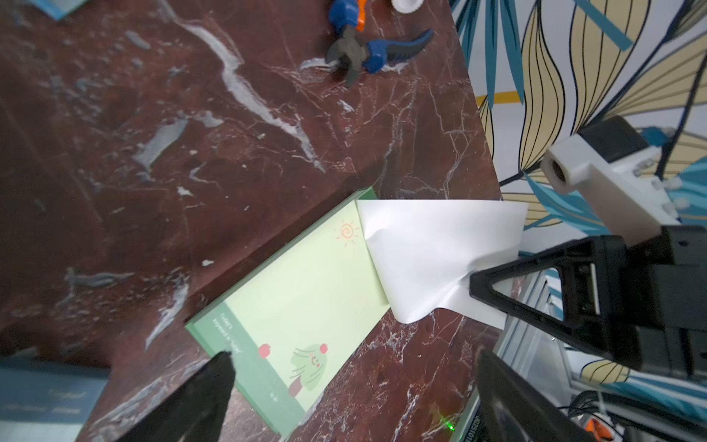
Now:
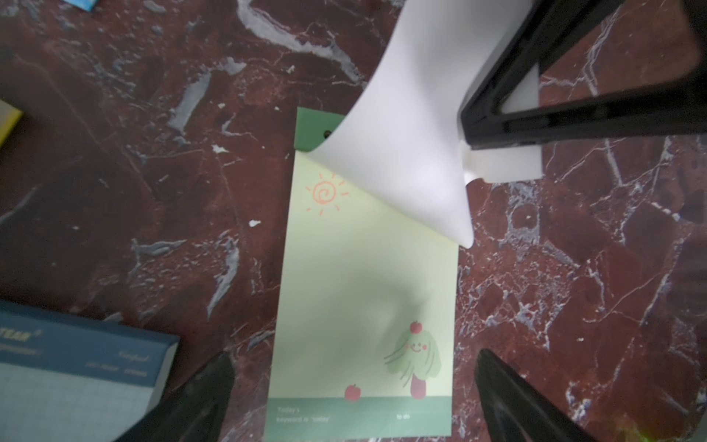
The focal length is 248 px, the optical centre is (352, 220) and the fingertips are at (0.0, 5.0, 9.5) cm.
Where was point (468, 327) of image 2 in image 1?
[358, 350]
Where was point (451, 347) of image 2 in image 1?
[337, 369]
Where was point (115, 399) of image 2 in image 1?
[34, 440]
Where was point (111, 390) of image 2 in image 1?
[29, 432]
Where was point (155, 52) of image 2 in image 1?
[130, 84]
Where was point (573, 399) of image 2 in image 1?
[410, 396]
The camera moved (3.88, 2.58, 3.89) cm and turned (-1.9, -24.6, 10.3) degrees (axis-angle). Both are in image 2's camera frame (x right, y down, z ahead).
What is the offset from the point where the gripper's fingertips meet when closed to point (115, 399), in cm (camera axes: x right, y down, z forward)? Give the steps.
Same point in image 1: (34, 440)
Lens distortion: small
Corrected for the turn = (34, 440) rotated by (1.9, 24.6, -10.3) degrees = (253, 395)
Shift in x = 253 - 115 = 138 px
Pixels from centre = 253 - 352 = -99 px
Depth = (focal length · move right - pixels from centre · move ahead) / shift = (248 · 3.88 - (-99) · 3.89) / 138 = (962.24 - (-385.11)) / 138 = 1347.35 / 138 = 9.8 cm
Right of the camera ≈ -9.4 cm
Down from the camera ≈ 6.7 cm
Offset = (right, down, depth) - fingertips = (-9.4, 6.7, 9.8) - (0.0, 5.0, 9.5) = (-9.4, 1.7, 0.3) cm
Would the fingertips close on that exact spot? no
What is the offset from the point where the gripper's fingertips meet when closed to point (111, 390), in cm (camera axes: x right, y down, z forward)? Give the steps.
Same point in image 1: (29, 432)
Lens distortion: small
Corrected for the turn = (29, 432) rotated by (1.9, 24.6, -10.3) degrees = (249, 389)
Shift in x = 249 - 111 = 138 px
Pixels from centre = 249 - 352 = -103 px
Depth = (focal length · move right - pixels from centre · move ahead) / shift = (248 · 3.88 - (-103) · 3.89) / 138 = (962.24 - (-400.67)) / 138 = 1362.91 / 138 = 9.9 cm
Right of the camera ≈ -9.7 cm
Down from the camera ≈ 6.4 cm
Offset = (right, down, depth) - fingertips = (-9.7, 6.4, 9.9) - (0.0, 5.0, 9.5) = (-9.7, 1.4, 0.4) cm
Would the fingertips close on that exact spot? no
